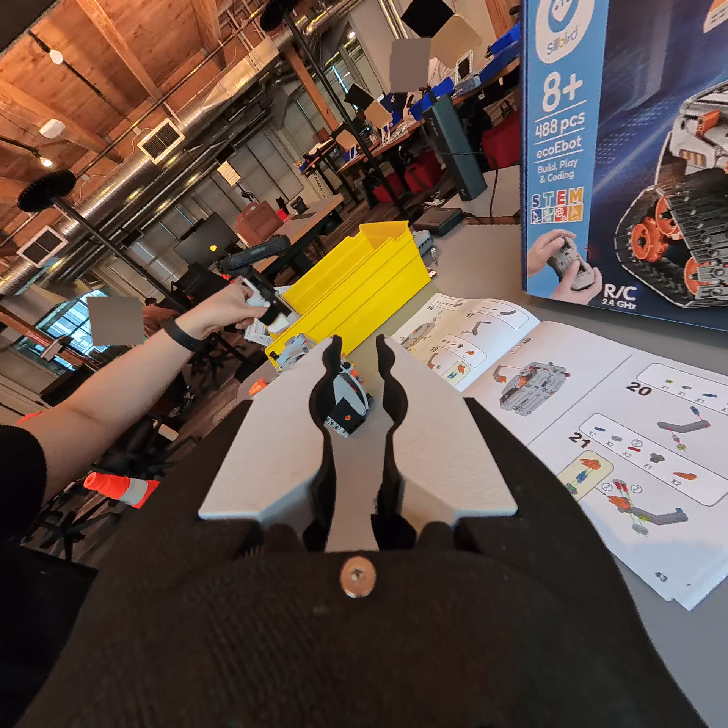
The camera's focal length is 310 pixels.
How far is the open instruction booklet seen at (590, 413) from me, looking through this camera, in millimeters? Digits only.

215

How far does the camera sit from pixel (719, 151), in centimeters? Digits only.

15.7

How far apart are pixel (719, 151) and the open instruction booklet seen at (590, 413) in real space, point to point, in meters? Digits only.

0.157

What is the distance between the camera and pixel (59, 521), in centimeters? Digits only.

264.9

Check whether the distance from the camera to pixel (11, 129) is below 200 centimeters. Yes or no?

No.

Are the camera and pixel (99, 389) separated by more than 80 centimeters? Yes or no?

No.

